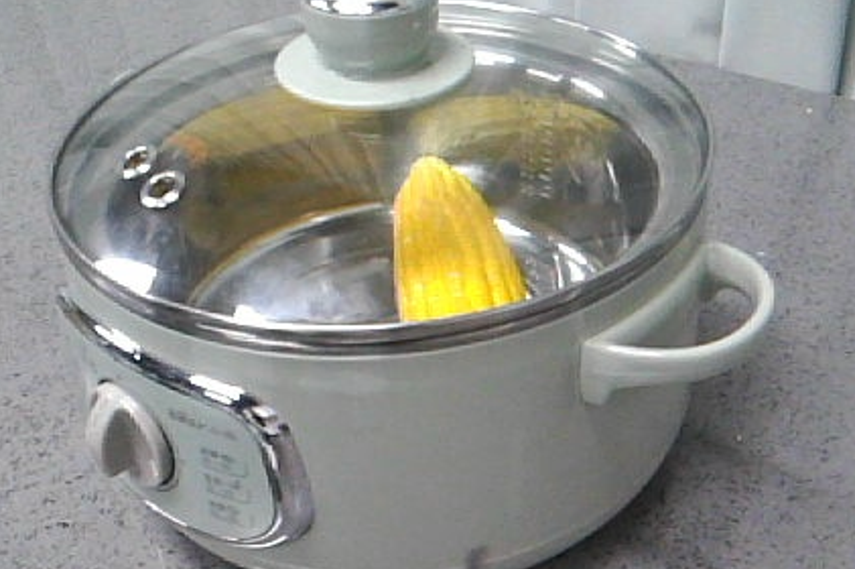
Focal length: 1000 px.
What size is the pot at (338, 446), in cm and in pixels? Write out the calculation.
Actual size ≈ 24.5 cm
Edges: (93, 450), (703, 119)
Size in pixels = √((703 − 93)² + (450 − 119)²) = 694 px
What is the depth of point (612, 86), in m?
0.408
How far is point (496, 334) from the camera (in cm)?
29.0
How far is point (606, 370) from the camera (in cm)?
30.7
